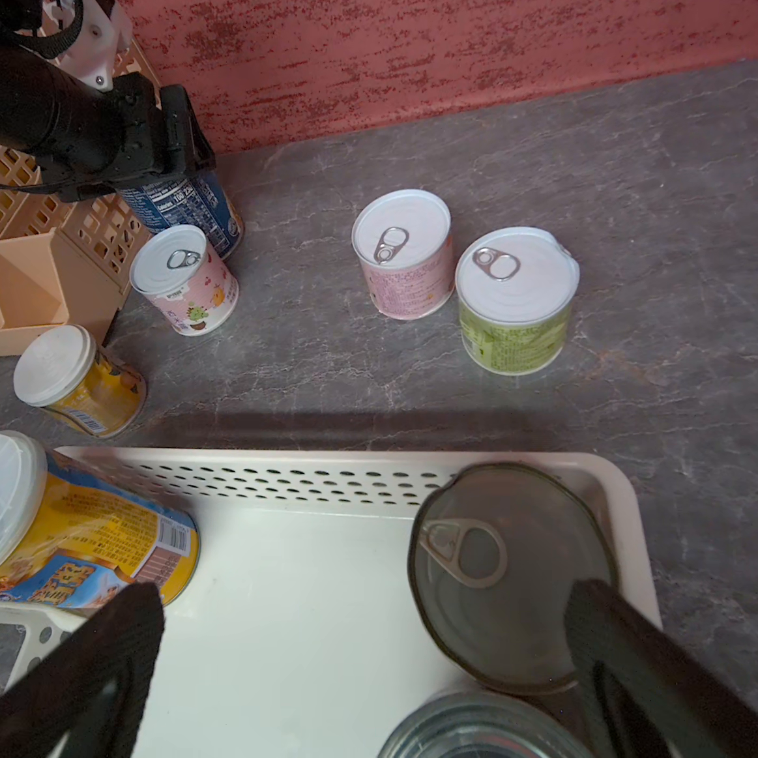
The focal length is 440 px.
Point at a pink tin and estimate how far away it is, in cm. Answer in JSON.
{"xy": [401, 232], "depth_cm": 33.2}
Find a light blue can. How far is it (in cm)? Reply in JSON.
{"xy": [188, 202], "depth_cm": 40.3}
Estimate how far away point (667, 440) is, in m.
0.269
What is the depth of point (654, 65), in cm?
45.2
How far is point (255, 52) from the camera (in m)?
0.496
